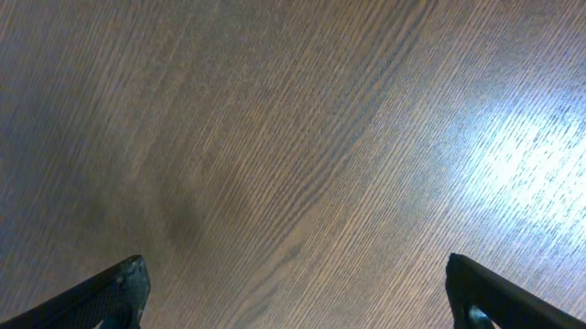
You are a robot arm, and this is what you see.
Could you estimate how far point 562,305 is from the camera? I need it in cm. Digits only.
19.9

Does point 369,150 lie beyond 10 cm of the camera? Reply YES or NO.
YES

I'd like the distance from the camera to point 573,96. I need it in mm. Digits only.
187

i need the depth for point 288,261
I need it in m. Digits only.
0.215

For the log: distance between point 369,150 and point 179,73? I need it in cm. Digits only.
14.4

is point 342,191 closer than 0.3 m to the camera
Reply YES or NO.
YES

